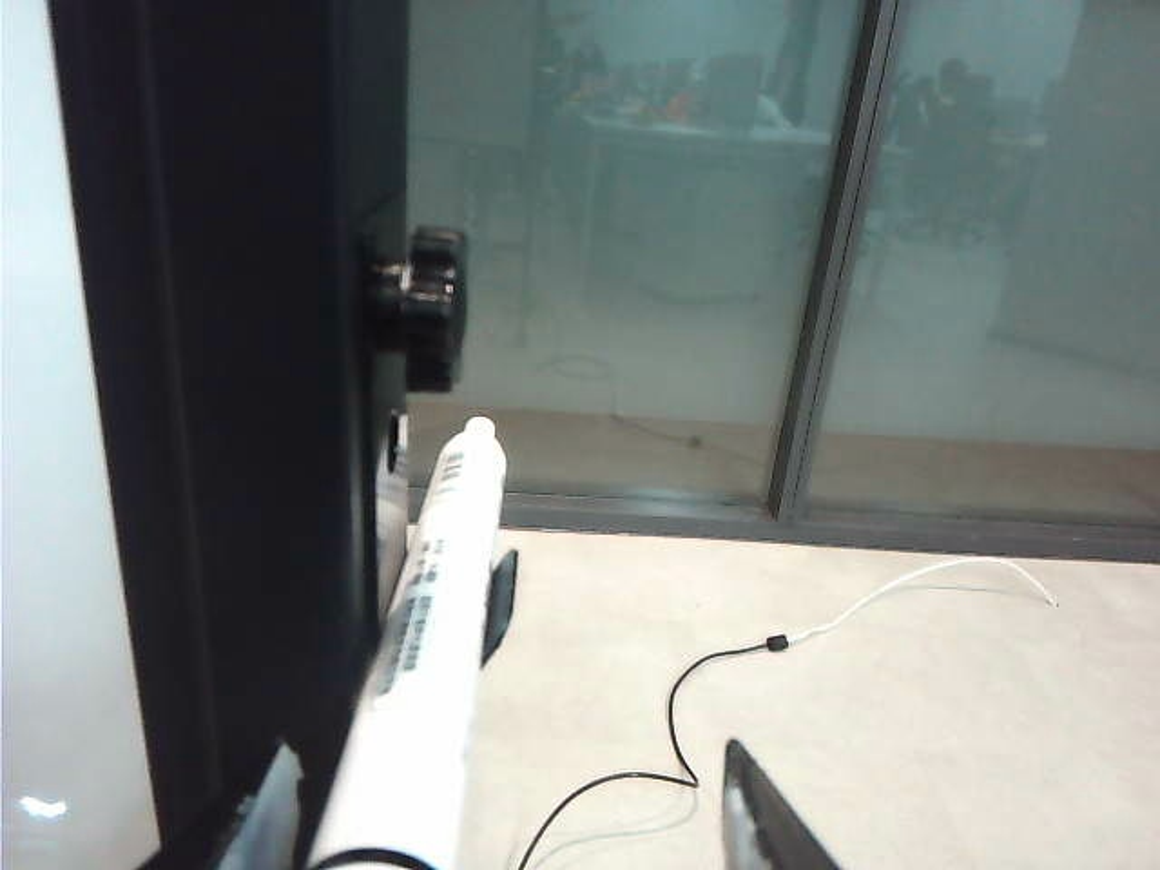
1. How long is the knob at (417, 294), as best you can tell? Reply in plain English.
Around 2.1cm long.
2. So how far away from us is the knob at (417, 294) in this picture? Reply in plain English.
Depth: 10.4cm.
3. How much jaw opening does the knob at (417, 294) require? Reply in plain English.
Probably around 1.2cm.
